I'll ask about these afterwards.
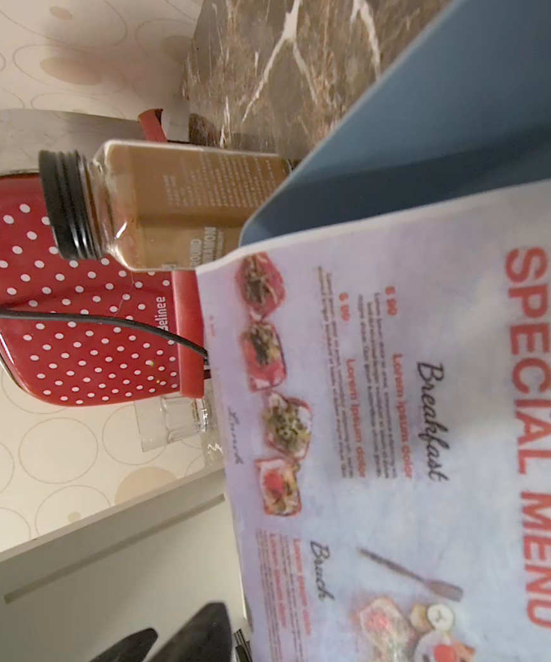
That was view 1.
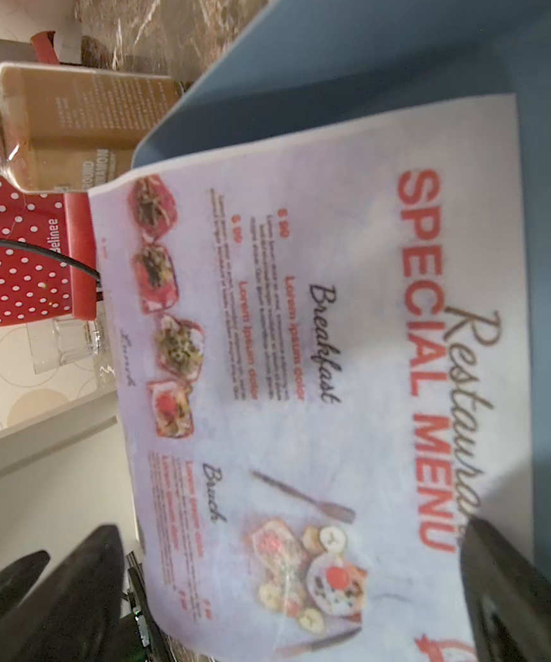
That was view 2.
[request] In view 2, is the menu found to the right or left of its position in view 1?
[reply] left
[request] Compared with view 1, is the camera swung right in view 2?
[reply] yes
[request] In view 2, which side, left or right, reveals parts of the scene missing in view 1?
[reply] right
